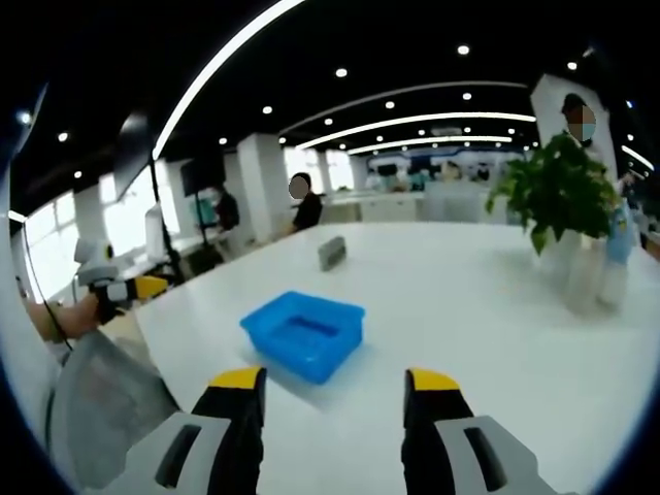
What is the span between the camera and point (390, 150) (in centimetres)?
504.4

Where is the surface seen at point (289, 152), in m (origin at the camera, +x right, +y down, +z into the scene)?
(-1.101, -2.774, 4.885)

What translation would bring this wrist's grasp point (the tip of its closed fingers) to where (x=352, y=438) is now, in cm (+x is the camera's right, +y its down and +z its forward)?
(1.5, 11.7, 4.3)

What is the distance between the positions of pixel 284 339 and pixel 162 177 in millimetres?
4375

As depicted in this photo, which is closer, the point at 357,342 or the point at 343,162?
the point at 357,342

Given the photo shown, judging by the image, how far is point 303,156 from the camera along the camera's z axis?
518.8 centimetres

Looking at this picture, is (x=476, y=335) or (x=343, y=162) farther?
(x=343, y=162)

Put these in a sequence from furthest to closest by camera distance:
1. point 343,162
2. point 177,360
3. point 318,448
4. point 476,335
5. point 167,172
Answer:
point 343,162
point 167,172
point 177,360
point 476,335
point 318,448

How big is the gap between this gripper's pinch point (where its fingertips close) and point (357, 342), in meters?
0.191

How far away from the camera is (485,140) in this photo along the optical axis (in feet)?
11.595

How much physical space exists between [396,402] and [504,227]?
0.960m

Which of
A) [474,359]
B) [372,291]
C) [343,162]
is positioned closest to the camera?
[474,359]

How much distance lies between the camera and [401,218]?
256.0cm

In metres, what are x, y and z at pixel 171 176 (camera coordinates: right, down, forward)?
(-3.065, -1.637, 3.068)

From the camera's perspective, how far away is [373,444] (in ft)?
0.516

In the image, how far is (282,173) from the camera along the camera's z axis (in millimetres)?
3976

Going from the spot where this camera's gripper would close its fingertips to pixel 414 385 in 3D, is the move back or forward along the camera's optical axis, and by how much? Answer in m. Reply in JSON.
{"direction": "back", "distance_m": 0.045}

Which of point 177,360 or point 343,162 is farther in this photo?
point 343,162

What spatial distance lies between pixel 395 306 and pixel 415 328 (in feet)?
0.246

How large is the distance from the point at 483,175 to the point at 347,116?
11.013 feet

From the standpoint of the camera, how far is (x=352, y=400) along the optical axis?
0.716 feet

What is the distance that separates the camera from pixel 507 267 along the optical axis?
16.99 inches

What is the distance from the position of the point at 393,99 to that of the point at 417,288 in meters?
4.217

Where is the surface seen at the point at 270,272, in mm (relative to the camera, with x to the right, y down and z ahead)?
(-203, 32, 688)

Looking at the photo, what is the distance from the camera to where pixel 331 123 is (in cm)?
414.7

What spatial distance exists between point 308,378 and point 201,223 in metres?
1.847

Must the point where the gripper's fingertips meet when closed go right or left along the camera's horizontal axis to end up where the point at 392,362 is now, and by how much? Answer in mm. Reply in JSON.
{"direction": "right", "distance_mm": 75}
